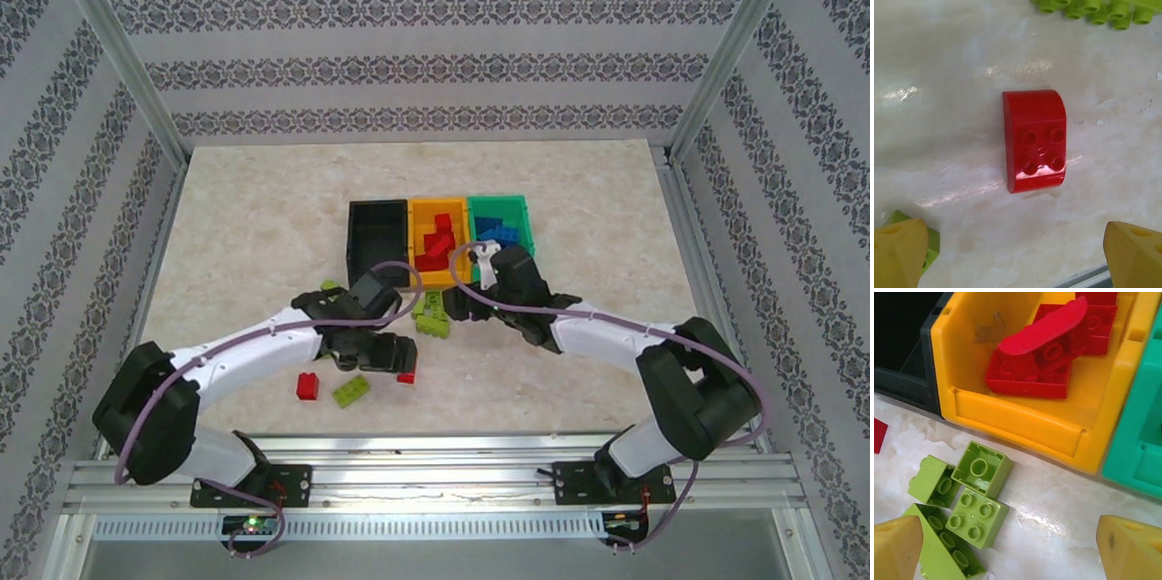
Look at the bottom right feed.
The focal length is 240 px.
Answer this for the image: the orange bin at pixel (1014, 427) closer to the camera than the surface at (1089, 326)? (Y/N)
Y.
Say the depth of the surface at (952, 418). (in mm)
179 mm.
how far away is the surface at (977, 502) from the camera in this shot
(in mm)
161 mm.
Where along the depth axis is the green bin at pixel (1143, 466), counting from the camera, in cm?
12.4 cm.
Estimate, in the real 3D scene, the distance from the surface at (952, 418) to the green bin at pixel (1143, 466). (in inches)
5.2 in.
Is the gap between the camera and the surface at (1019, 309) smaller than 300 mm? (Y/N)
Y.
